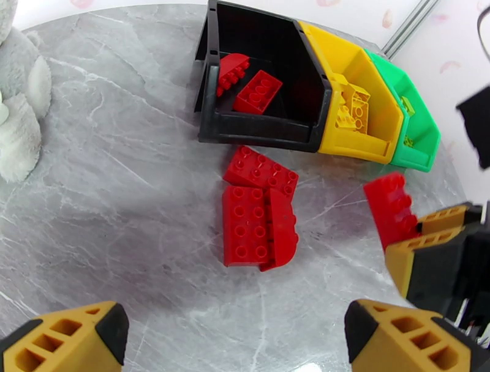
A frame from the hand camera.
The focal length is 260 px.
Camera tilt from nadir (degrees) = 31
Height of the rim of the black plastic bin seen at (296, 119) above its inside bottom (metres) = 0.075
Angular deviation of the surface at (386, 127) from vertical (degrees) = 3
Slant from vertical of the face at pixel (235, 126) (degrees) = 44
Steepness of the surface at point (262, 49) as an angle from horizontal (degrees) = 88
